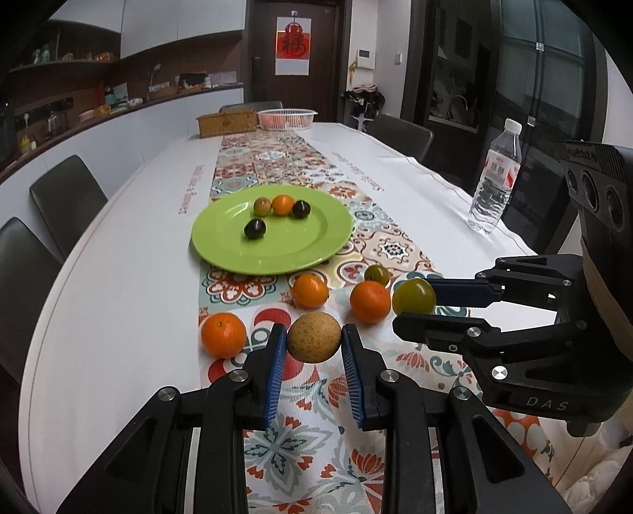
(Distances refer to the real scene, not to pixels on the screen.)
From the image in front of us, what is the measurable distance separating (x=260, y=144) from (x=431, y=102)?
1.699 metres

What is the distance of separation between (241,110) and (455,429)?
1.087 m

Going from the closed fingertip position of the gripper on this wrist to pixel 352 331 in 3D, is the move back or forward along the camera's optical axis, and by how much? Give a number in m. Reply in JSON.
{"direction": "back", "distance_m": 0.019}

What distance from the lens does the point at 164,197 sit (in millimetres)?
417

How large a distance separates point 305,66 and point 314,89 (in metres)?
0.268

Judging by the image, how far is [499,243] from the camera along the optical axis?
0.353m

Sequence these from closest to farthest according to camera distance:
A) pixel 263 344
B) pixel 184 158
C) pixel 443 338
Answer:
1. pixel 443 338
2. pixel 263 344
3. pixel 184 158

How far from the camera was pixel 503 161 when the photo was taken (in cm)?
27.4

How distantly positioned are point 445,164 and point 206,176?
2308 mm

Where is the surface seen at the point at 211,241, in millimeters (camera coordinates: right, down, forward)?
(-127, -33, 282)

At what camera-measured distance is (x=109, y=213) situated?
0.381 meters

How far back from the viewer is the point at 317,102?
2.009m

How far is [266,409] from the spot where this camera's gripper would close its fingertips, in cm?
6.5

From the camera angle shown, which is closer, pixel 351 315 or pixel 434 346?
pixel 434 346

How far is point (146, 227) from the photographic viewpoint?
13.21 inches

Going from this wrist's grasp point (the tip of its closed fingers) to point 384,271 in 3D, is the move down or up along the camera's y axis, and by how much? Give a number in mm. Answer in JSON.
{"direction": "up", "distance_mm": 32}

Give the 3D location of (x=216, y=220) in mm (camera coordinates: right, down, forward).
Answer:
(-138, -68, 320)

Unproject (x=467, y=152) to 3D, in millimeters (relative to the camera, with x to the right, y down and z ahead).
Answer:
(1580, -1205, 1935)

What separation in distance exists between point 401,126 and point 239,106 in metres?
0.855

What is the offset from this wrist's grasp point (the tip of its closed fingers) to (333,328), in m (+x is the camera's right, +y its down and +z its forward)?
(0.009, -0.006, -0.018)

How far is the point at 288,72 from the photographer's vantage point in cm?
172.2

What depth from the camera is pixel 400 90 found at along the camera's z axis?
1492 mm

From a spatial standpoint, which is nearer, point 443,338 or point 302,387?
point 443,338

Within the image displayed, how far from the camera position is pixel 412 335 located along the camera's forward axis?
12.2cm

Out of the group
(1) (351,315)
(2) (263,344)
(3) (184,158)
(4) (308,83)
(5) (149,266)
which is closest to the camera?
(2) (263,344)

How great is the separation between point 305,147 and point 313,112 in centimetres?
41.0

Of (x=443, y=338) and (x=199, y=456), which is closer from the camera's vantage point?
(x=199, y=456)
